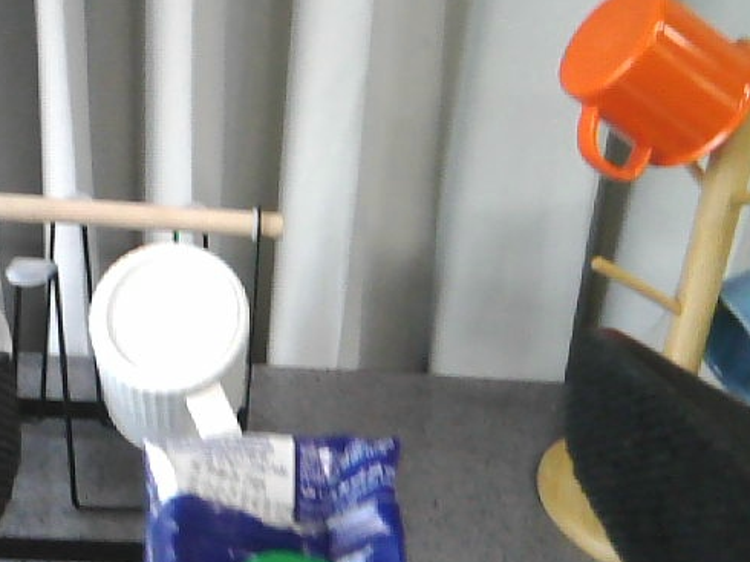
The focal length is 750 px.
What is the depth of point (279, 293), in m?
0.583
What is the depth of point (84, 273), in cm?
53.9
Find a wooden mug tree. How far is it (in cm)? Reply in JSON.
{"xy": [726, 176], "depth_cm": 39.9}
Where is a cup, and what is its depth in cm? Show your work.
Location: (651, 72)
Edges: (572, 41), (724, 140)
Apparent size = √((724 − 572)² + (140 − 41)²) = 181 px
Real size ≈ 8.6 cm
Depth = focal length × real size / apparent size = 750 × 8.6 / 181 = 35.6 cm
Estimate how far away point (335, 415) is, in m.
0.545
